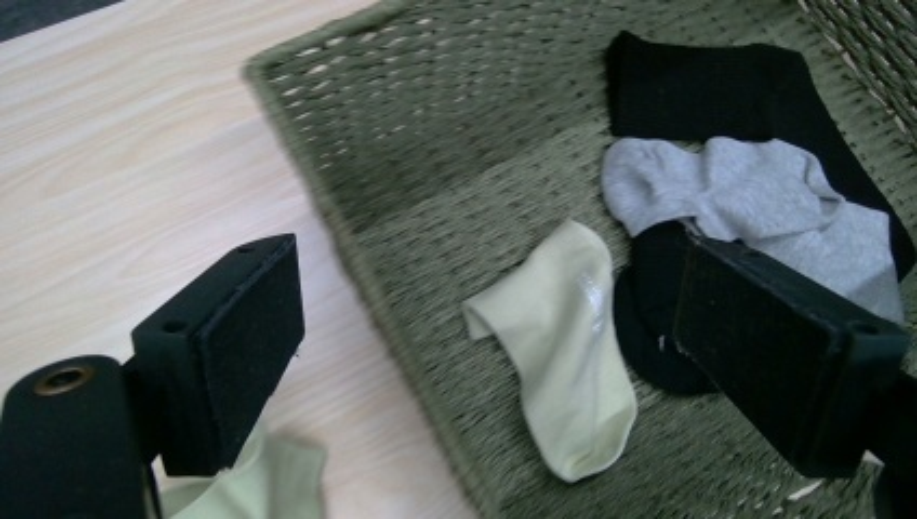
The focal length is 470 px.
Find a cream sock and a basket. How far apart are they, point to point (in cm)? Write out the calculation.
Cream sock: pixel (543, 308), depth ≈ 26.4 cm
Basket: pixel (433, 98), depth ≈ 26.5 cm
Offset across the image ≈ 13.4 cm
Depth offset = 26.5 − 26.4 = 0.1 cm
Distance = √(offset across the image² + depth offset²) = √(13.4² + 0.1²) = 13.4 cm
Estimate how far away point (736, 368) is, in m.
0.083
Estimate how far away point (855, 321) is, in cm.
6.6
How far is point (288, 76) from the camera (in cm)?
19.1
